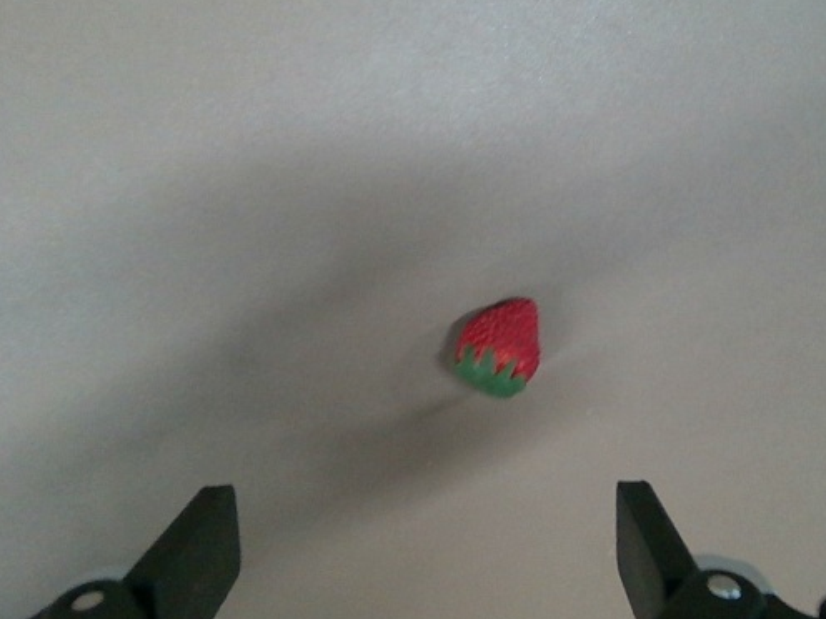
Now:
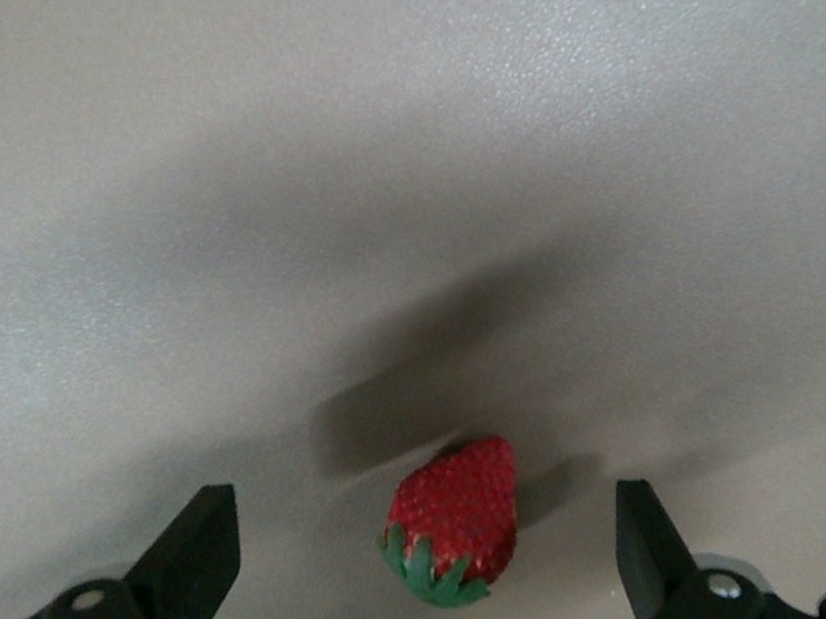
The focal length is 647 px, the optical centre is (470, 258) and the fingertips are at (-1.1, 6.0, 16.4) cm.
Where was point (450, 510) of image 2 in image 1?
[503, 335]
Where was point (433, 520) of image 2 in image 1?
[493, 340]
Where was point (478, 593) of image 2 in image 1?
[520, 385]
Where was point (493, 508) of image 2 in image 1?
[528, 336]
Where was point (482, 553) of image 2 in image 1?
[524, 359]
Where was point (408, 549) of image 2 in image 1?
[477, 358]
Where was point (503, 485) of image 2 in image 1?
[534, 324]
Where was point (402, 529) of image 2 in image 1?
[473, 347]
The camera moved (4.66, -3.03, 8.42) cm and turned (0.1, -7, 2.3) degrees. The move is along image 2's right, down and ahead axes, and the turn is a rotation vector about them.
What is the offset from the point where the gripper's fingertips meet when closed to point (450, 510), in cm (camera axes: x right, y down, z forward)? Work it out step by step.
Match in image 1: (503, 335)
Lens distortion: small
Corrected for the turn = (503, 335) rotated by (-0.1, 7, -2.3) degrees = (586, 334)
Parallax in y = 334 - 510 = -176 px
Pixels from centre = 334 - 258 = 76 px
Depth = (focal length · move down - pixels from centre · move ahead) / parallax = (647 · (-3.03) - 76 · 8.42) / (-176) = (-1960.41 - 639.92) / (-176) = -2600.33 / (-176) = 14.8 cm
Right of the camera = (x - centre x) · depth / focal length = (450 - 470) · 14.8 / 647 = -0.5 cm
Down from the camera = (y - centre y) · depth / focal length = (510 - 258) · 14.8 / 647 = 5.8 cm
Offset = (right, down, depth) - fingertips = (-0.5, 5.8, 14.8) - (-1.1, 6.0, 16.4) = (0.6, -0.2, -1.6) cm
Between the fingers? yes
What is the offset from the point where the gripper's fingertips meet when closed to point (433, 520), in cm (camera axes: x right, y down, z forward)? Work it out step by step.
Match in image 1: (493, 340)
Lens distortion: small
Corrected for the turn = (493, 340) rotated by (-0.1, 7, -2.3) degrees = (576, 340)
Parallax in y = 340 - 520 = -180 px
Pixels from centre = 340 - 258 = 82 px
Depth = (focal length · move down - pixels from centre · move ahead) / parallax = (647 · (-3.03) - 82 · 8.42) / (-180) = (-1960.41 - 690.44) / (-180) = -2650.85 / (-180) = 14.7 cm
Right of the camera = (x - centre x) · depth / focal length = (433 - 470) · 14.7 / 647 = -0.8 cm
Down from the camera = (y - centre y) · depth / focal length = (520 - 258) · 14.7 / 647 = 6.0 cm
Offset = (right, down, depth) - fingertips = (-0.8, 6.0, 14.7) - (-1.1, 6.0, 16.4) = (0.3, 0.0, -1.7) cm
Between the fingers? yes
